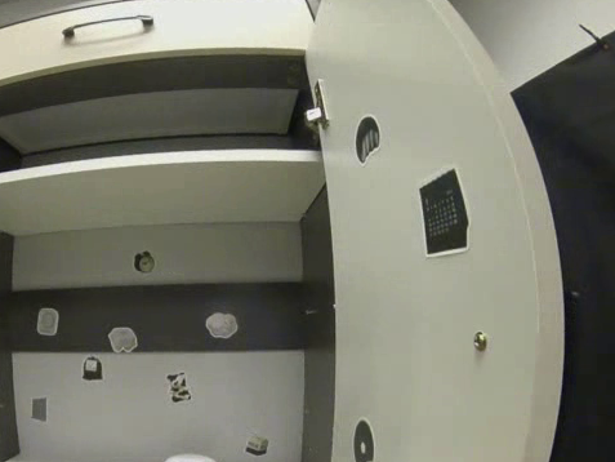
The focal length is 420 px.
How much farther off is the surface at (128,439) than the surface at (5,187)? around 6.0 in
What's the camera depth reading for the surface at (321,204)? around 21.6 in
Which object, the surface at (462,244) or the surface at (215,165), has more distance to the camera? the surface at (215,165)
